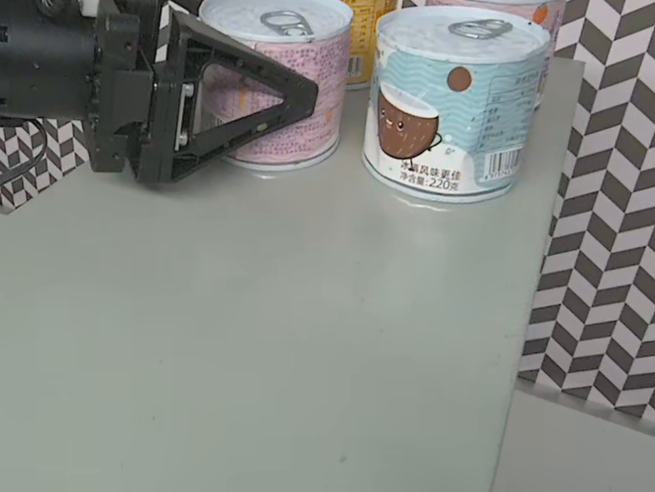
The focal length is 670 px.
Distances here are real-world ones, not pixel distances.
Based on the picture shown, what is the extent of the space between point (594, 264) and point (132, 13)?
1.749 feet

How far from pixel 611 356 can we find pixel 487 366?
0.533m

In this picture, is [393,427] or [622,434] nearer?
[393,427]

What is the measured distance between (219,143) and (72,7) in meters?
0.085

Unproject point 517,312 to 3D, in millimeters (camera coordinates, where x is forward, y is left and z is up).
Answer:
(251, -62, -20)

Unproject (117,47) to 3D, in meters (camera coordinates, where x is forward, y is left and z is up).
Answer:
(0.241, 0.081, 0.072)

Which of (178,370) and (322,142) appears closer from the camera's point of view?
(178,370)

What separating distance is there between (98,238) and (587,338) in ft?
1.852

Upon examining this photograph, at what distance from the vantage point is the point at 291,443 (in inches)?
7.56

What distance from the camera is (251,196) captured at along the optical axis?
295 mm

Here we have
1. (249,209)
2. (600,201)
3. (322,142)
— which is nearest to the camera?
(249,209)

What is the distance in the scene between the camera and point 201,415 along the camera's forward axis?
0.644 feet

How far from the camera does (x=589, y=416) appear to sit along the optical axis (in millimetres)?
702

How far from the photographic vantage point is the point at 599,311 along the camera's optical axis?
694 millimetres

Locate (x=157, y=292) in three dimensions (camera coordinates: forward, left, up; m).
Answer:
(0.237, 0.063, -0.016)

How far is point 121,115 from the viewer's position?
10.11 inches

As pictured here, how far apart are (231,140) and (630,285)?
1.591 feet

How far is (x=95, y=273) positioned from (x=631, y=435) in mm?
586

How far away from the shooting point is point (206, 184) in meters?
0.301

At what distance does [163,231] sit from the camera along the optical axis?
270 mm

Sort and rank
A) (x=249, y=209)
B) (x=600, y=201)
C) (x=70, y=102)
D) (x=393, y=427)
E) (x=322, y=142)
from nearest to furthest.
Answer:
(x=393, y=427) → (x=70, y=102) → (x=249, y=209) → (x=322, y=142) → (x=600, y=201)

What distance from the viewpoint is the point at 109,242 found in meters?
0.260

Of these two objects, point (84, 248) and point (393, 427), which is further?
point (84, 248)
